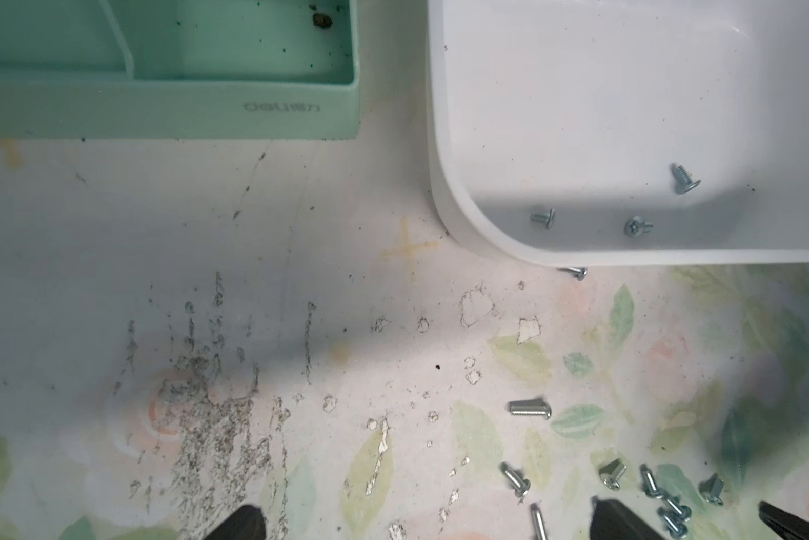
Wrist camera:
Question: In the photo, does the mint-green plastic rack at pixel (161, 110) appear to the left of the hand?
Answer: yes

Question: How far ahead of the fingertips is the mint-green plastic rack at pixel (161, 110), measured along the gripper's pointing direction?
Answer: 0.101 m

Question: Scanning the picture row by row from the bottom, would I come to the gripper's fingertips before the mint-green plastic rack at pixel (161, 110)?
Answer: yes

